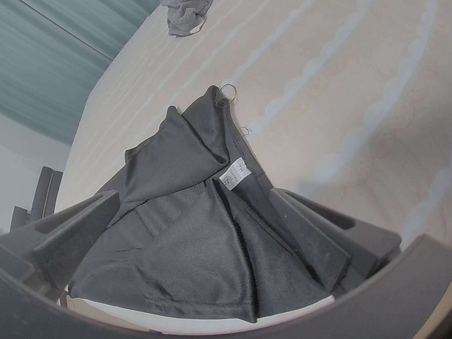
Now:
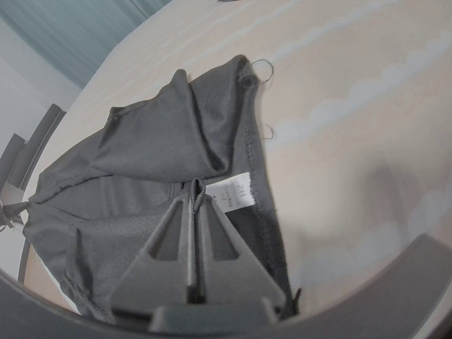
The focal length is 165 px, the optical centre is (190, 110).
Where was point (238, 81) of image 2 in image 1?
[215, 105]
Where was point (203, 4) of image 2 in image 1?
[165, 42]
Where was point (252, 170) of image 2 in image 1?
[243, 155]
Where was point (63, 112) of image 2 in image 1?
[58, 171]
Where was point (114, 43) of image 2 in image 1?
[87, 92]
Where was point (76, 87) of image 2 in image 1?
[62, 144]
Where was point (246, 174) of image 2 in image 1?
[240, 159]
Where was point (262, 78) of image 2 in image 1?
[230, 98]
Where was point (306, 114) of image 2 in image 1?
[263, 112]
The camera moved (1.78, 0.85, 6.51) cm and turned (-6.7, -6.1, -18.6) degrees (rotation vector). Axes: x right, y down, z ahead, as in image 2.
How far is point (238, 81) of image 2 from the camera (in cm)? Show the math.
In image 1: (215, 105)
Lens distortion: small
Without the rotation = (215, 105) rotated by (6.7, 6.1, 18.6) degrees = (237, 97)
Disparity in y = 97 − 81 = 16 px
Pixels from centre = 97 − 110 = -13 px
Depth = (focal length × move down − pixels from centre × move ahead) ÷ disparity = (165 × 0.85 − (-13) × 6.51) ÷ 16 = (140.25 − (-84.63)) ÷ 16 = 224.88 ÷ 16 = 14.1 cm
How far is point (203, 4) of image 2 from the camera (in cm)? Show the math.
In image 1: (165, 42)
Lens distortion: too large to triangulate
Estimated depth ≈ 39.7 cm
